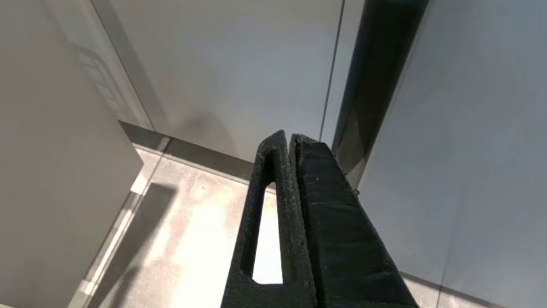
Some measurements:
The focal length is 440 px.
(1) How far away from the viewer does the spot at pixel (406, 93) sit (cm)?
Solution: Somewhere near 39.0cm.
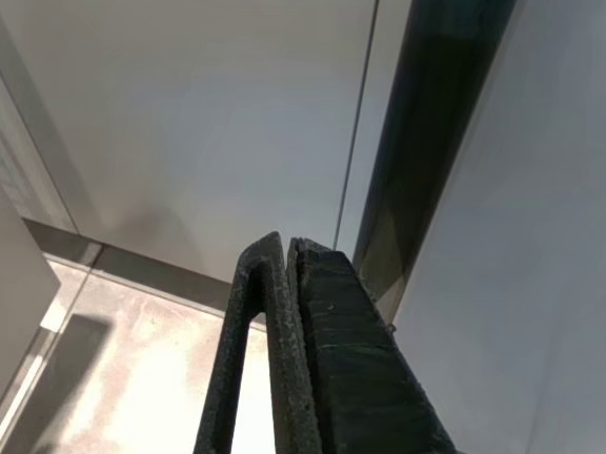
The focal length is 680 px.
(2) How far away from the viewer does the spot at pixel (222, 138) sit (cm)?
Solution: Somewhere near 56.6cm.
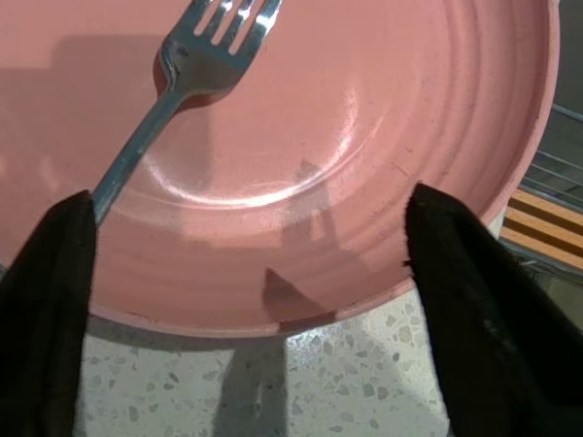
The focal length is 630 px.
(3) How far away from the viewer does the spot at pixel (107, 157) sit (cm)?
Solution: Somewhere near 18.7cm.
